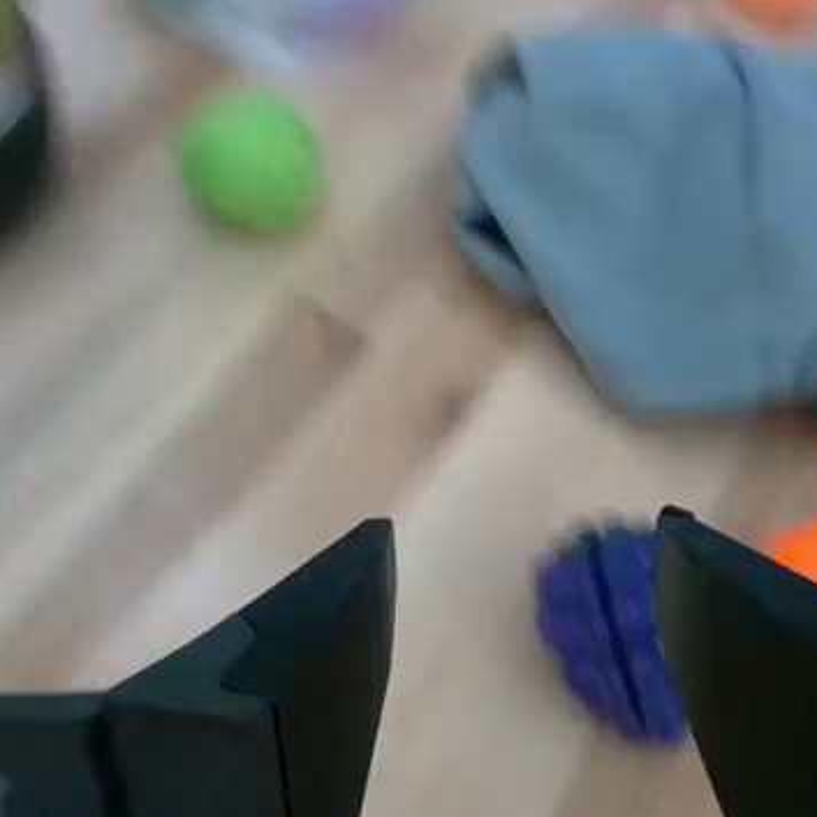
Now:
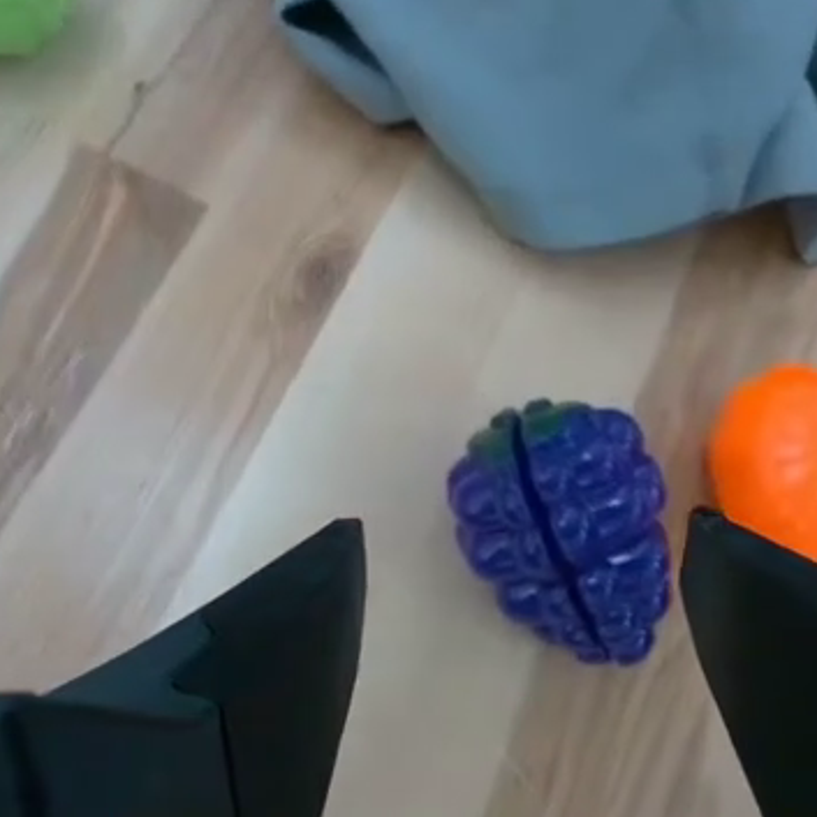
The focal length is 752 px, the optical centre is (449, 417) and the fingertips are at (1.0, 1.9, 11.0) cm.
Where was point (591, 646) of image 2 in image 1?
[635, 720]
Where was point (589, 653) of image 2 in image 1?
[633, 729]
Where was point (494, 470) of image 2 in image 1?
[574, 570]
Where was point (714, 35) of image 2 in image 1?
[772, 257]
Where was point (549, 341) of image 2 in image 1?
[629, 485]
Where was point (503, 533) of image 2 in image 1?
[575, 619]
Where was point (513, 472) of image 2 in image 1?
[589, 572]
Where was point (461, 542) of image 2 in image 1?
[539, 623]
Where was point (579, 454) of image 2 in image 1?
[643, 562]
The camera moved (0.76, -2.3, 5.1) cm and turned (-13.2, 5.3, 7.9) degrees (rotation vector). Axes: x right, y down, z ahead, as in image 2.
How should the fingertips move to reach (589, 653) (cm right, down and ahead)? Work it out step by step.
Match in image 1: (633, 729)
Lens distortion: small
Corrected for the turn = (633, 729) rotated by (13.2, -5.3, -7.9) degrees = (578, 516)
Disparity in y = 516 - 653 = -137 px
Pixels from centre = 516 - 417 = 99 px
Depth = (focal length * move down - pixels from centre * move ahead) / disparity = (752 * (-2.3) - 99 * 5.1) / (-137) = (-1729.6 - 504.9) / (-137) = -2234.5 / (-137) = 16.3 cm
Right of the camera = (x - centre x) * depth / focal length = (589 - 449) * 16.3 / 752 = 3.0 cm
Down from the camera = (y - centre y) * depth / focal length = (653 - 417) * 16.3 / 752 = 5.1 cm
From the fingertips = (right, down, depth) - fingertips = (3.0, 5.1, 16.3) - (1.0, 1.9, 11.0) = (2.0, 3.2, 5.3) cm
Is that point where the fingertips would close? no
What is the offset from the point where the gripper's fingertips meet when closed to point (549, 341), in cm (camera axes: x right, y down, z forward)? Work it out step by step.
Match in image 1: (629, 485)
Lens distortion: small
Corrected for the turn = (629, 485) rotated by (13.2, -5.3, -7.9) degrees = (554, 291)
Disparity in y = 291 - 341 = -50 px
Pixels from centre = 291 - 417 = -126 px
Depth = (focal length * move down - pixels from centre * move ahead) / disparity = (752 * (-2.3) - (-126) * 5.1) / (-50) = (-1729.6 - (-642.6)) / (-50) = -1087 / (-50) = 21.7 cm
Right of the camera = (x - centre x) * depth / focal length = (549 - 449) * 21.7 / 752 = 2.9 cm
Down from the camera = (y - centre y) * depth / focal length = (341 - 417) * 21.7 / 752 = -2.2 cm
From the fingertips = (right, down, depth) - fingertips = (2.9, -2.2, 21.7) - (1.0, 1.9, 11.0) = (1.9, -4.1, 10.7) cm
Is that point where the fingertips would close? no
